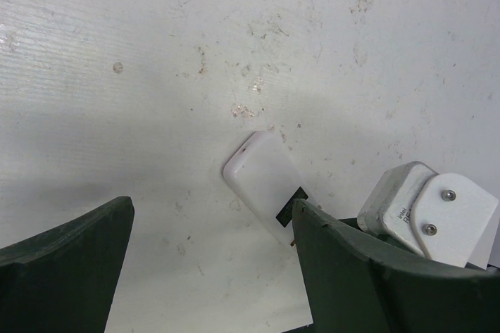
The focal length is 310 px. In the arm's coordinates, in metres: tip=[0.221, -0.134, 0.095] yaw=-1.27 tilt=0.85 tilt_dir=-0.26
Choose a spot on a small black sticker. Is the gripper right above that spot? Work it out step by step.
Small black sticker: at (284, 215)
Going straight down, the gripper lands at: (153, 171)
Offset right in the image: about 0.112 m
Offset up in the image: about -0.050 m
Image right, in the arm's axes = (cos(yaw), sin(yaw)) = (cos(-1.27), sin(-1.27)) = (0.296, -0.955)
Image up, in the arm's axes = (-sin(yaw), cos(yaw)) = (0.955, 0.296)
Move = offset right * image right + offset up * image up = 0.112 * (0.296, -0.955) + (-0.050) * (0.955, 0.296) = (-0.015, -0.122) m
Target = tip + move = (0.221, -0.134) + (-0.015, -0.122) = (0.206, -0.256) m
Length of the move = sqrt((-0.015)^2 + (-0.122)^2) = 0.123 m
Lined up (within 0.02 m)? 0.123 >= 0.02, so no
